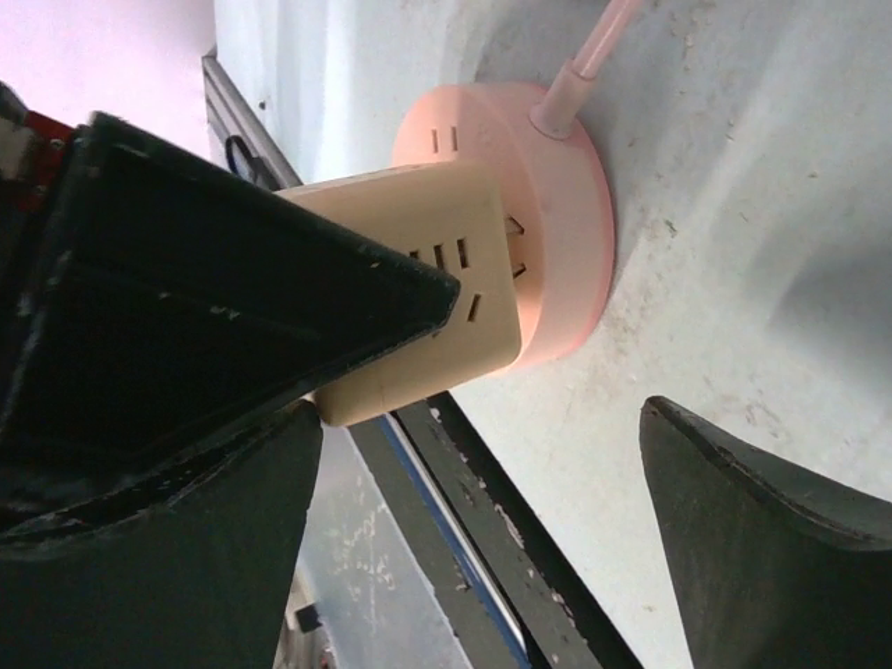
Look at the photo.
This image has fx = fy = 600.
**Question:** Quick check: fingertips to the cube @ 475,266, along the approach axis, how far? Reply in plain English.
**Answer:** Only counting the approach direction, the cube @ 475,266 is forward of the fingertip plane by 3.1 centimetres.

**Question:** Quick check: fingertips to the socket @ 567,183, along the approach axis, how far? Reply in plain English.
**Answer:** Only counting the approach direction, the socket @ 567,183 is forward of the fingertip plane by 5.9 centimetres.

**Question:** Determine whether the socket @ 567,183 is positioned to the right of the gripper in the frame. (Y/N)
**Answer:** Y

